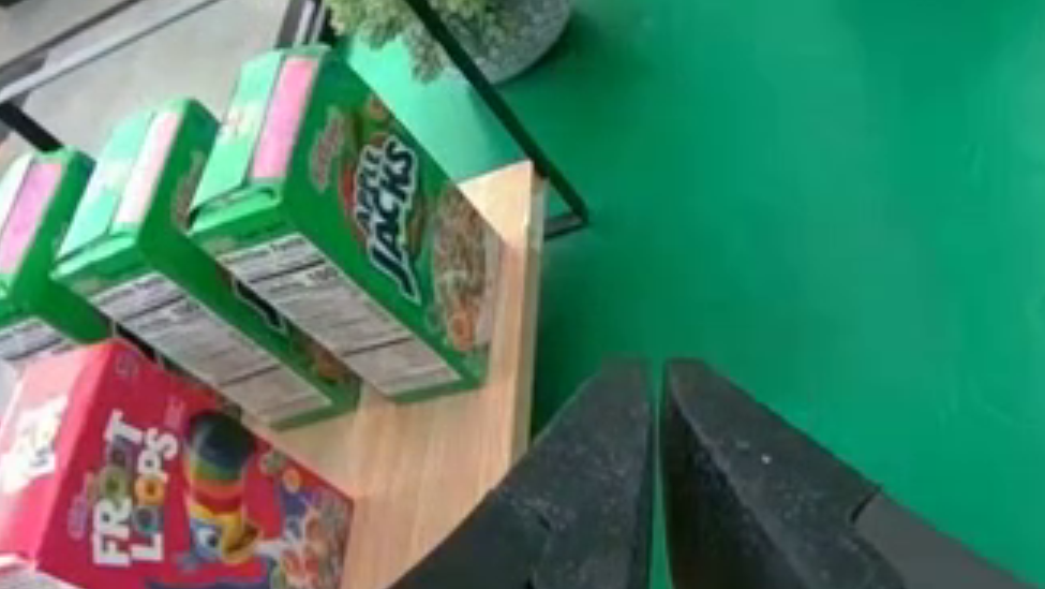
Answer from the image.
Prompt: Relative to the green box seen at (339, 223), is the camera's pointing error a leftward one?
A. no
B. yes
Response: A

Prompt: Should a rope on the green box seen at (339, 223) be pulled rightwards to centre it in the frame?
A. no
B. yes
Response: B

